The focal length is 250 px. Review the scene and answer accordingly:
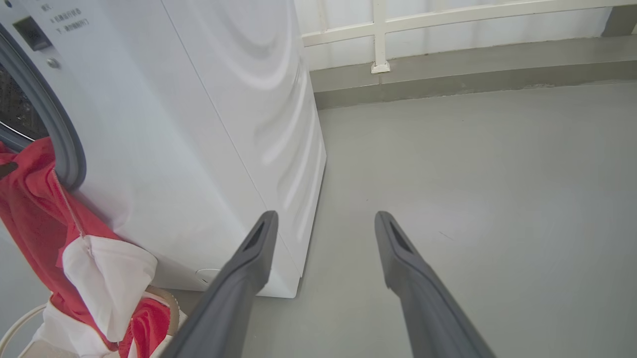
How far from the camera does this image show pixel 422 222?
0.564 m

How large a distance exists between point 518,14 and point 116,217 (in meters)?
1.342

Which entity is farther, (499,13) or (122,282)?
(499,13)

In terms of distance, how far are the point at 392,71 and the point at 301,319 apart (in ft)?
3.278

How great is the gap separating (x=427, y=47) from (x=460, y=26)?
0.141 metres

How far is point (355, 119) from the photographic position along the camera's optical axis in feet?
3.139

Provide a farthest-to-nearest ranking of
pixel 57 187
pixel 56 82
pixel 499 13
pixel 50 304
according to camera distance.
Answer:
1. pixel 499 13
2. pixel 50 304
3. pixel 57 187
4. pixel 56 82

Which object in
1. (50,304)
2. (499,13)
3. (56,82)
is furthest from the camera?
(499,13)

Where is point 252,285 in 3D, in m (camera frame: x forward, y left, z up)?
(0.079, 0.022, -0.028)

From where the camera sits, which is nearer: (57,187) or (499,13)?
(57,187)

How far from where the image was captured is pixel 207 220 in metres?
0.297

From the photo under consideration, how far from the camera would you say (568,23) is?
890 mm

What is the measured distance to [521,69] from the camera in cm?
83.2

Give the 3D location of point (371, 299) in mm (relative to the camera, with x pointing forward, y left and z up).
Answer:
(464, -99, -190)

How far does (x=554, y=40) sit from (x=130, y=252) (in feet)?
5.126

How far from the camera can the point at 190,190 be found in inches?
10.20

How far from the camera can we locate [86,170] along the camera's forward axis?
29.6 cm

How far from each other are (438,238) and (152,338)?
572mm

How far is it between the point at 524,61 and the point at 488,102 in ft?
0.688

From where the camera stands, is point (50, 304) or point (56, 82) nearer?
point (56, 82)

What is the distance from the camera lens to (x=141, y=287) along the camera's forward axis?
35.7cm

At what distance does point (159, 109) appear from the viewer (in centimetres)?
19.1

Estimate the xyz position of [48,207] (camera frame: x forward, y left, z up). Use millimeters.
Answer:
(336, 396, -11)
